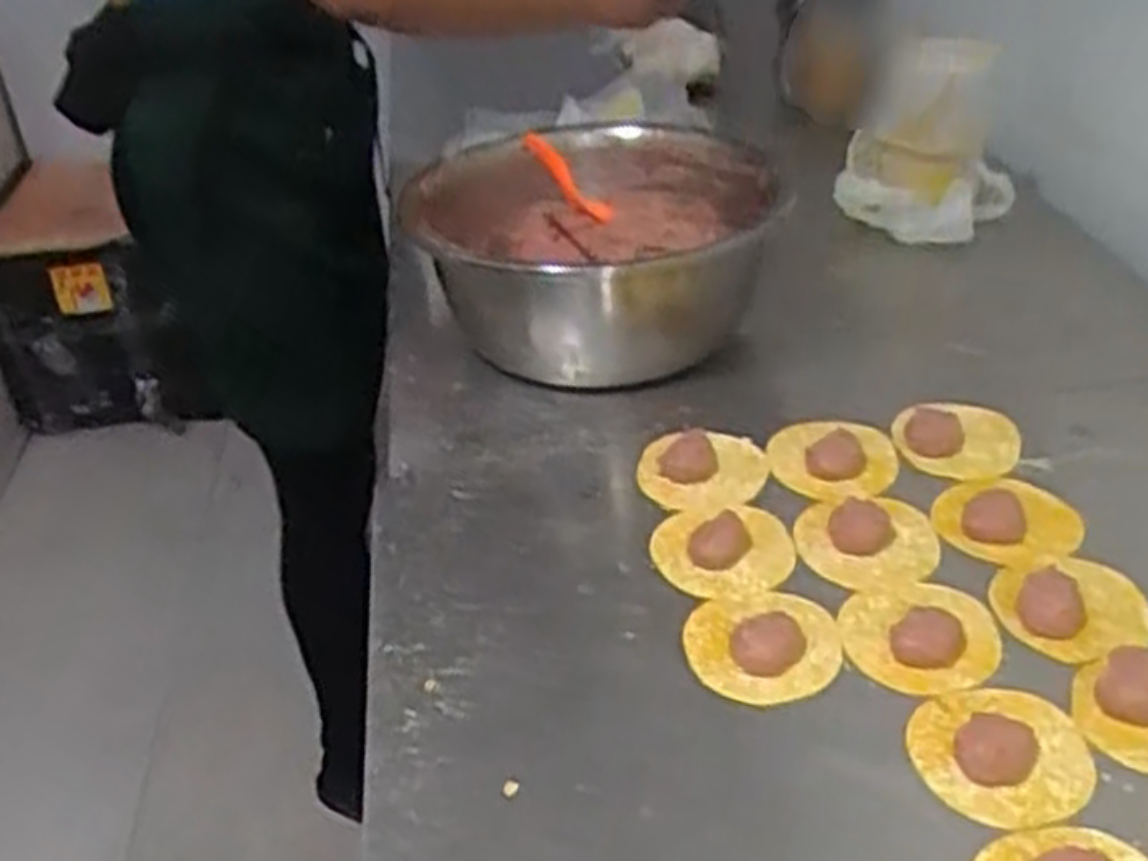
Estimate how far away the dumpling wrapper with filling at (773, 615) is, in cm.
64.7
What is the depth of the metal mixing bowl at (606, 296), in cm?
97.0
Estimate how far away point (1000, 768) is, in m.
0.577
